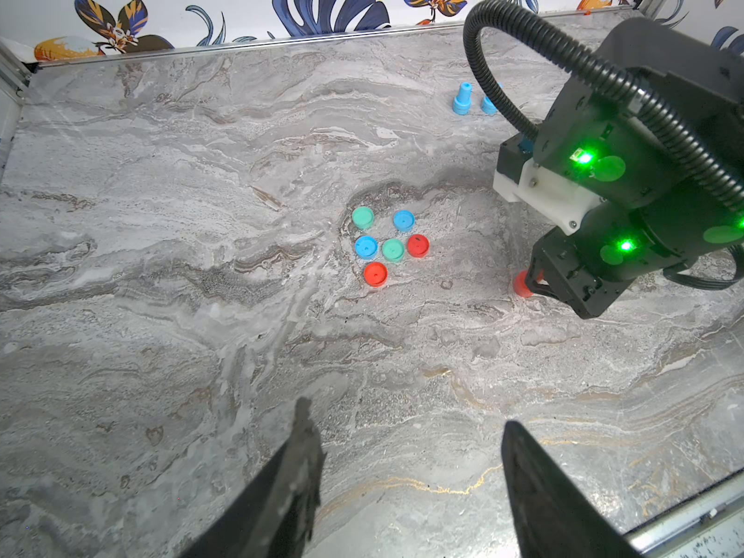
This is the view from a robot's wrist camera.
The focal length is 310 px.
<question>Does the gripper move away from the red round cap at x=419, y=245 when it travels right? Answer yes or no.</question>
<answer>no</answer>
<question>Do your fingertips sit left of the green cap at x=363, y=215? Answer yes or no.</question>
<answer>no</answer>
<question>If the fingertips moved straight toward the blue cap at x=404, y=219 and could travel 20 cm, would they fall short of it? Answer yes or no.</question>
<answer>yes</answer>
